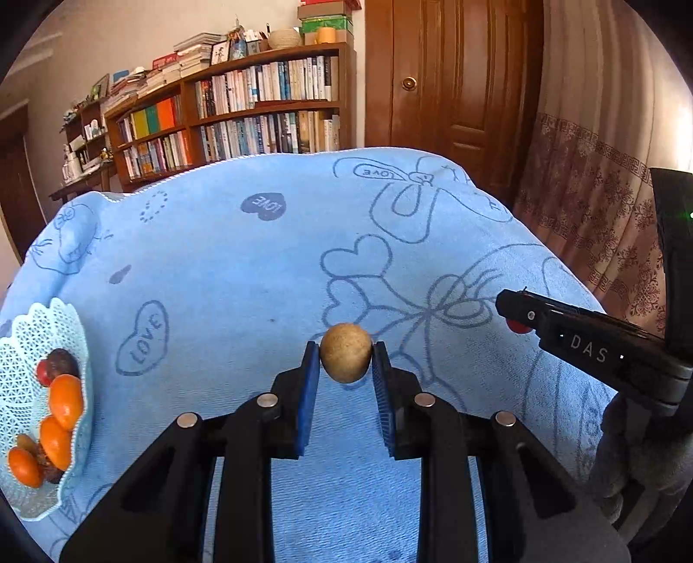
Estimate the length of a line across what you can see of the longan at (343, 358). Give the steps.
Real span ≈ 2.7 cm
Opposite edges: (336, 381), (354, 324)
Apparent span = √((354 − 336)² + (381 − 324)²) = 60 px
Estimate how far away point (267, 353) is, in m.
0.185
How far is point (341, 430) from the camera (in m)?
0.146
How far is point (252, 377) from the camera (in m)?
0.170
